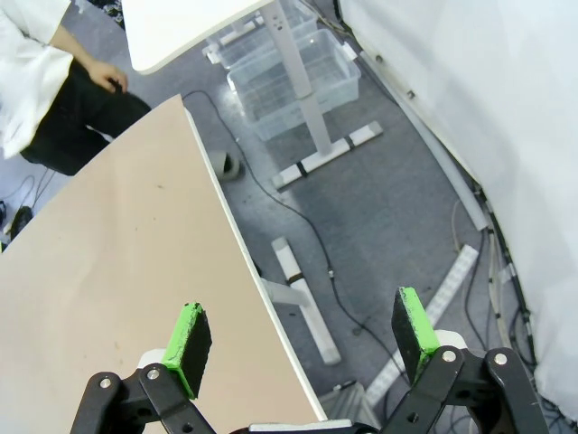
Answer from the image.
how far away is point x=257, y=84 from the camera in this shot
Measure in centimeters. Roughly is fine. 154 centimeters
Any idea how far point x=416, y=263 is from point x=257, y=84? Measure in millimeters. 1126 millimeters
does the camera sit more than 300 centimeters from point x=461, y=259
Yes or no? No
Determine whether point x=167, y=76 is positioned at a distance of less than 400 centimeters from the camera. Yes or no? Yes
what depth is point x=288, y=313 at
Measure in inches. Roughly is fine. 50 inches
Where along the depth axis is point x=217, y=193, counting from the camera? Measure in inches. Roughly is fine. 16 inches
